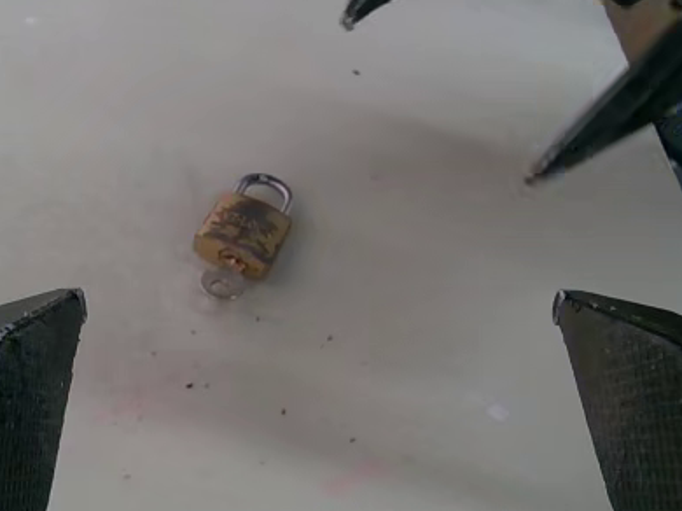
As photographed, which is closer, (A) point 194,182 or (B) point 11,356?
(B) point 11,356

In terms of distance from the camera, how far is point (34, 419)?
0.077 m

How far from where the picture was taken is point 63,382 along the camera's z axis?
3.54 inches

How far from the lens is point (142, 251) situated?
0.192m

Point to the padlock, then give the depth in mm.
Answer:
(242, 230), 199 mm

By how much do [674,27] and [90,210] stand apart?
0.163 metres

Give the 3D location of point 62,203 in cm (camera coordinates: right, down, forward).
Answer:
(-8.4, -1.6, 19.8)

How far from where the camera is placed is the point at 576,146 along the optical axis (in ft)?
0.594

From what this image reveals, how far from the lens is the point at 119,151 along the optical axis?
221 mm

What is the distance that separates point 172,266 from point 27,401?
117mm

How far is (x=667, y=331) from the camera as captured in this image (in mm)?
83

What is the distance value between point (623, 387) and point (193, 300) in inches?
4.78

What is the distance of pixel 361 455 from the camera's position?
16.4 cm

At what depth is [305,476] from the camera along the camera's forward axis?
156 mm

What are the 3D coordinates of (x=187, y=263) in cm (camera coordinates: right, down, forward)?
(-4.4, 0.2, 19.3)

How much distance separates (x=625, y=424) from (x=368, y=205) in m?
0.148

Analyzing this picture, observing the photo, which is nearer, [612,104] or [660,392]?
[660,392]

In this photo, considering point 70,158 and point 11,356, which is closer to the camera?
point 11,356
